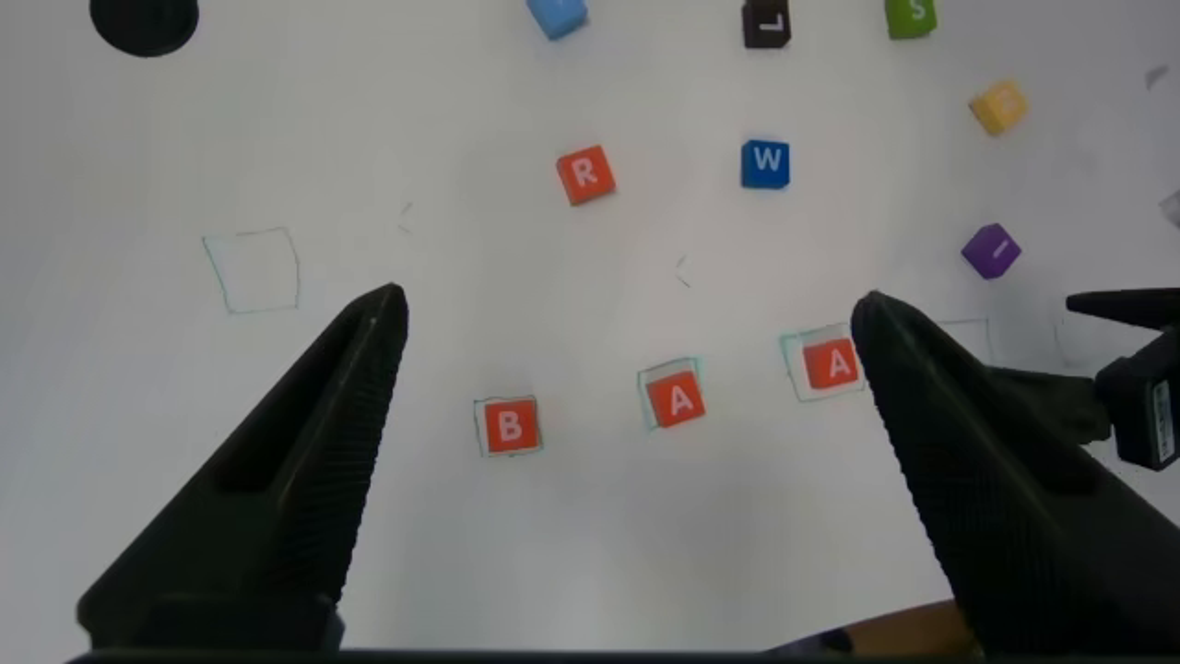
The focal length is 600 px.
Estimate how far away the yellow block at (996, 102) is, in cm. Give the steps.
Actual span ≈ 3.5 cm
Edges: (988, 89), (1013, 128)
Span in pixels = √((1013 − 988)² + (128 − 89)²) = 46 px
Distance from the camera = focal length × actual span / span in pixels = 600 × 3.5 / 46 = 45.7 cm
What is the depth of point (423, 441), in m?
0.372
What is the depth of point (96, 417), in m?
0.341
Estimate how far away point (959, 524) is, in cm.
8.8
